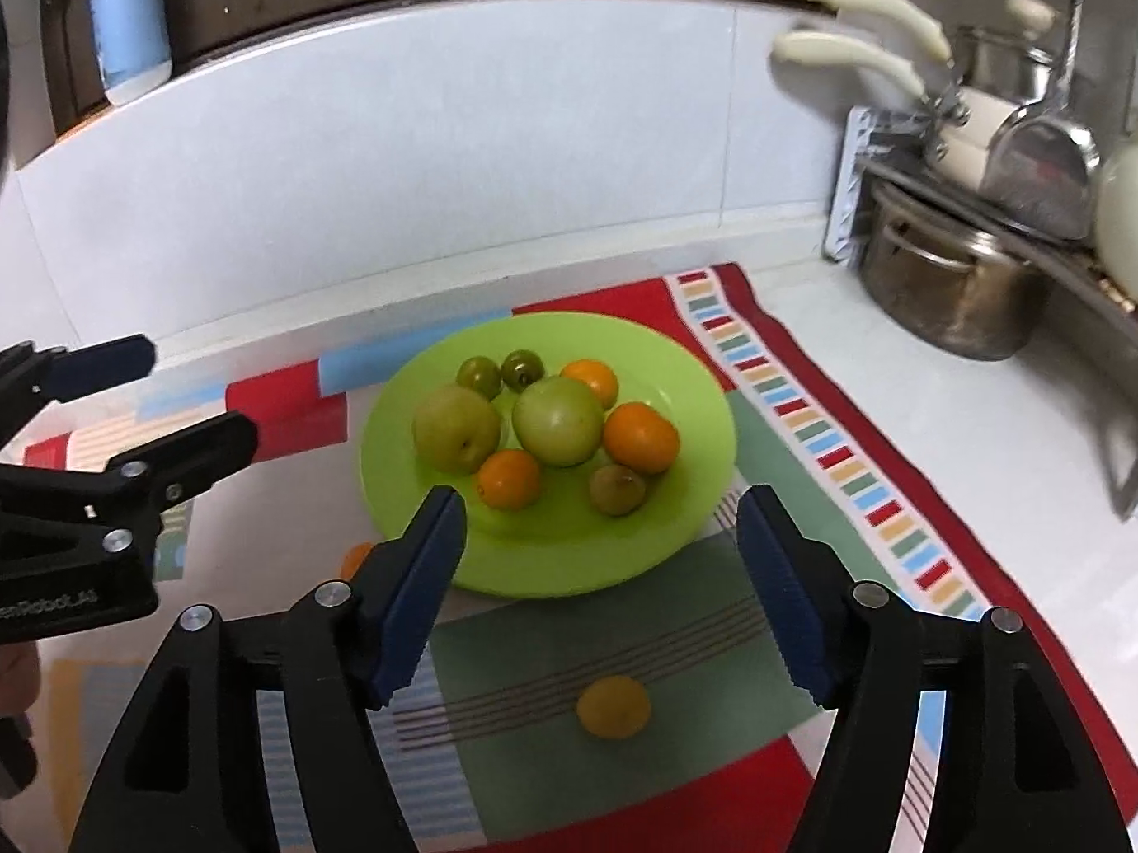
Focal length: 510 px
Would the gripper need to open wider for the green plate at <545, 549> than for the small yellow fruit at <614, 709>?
yes
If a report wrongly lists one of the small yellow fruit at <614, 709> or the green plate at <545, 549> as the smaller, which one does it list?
the green plate
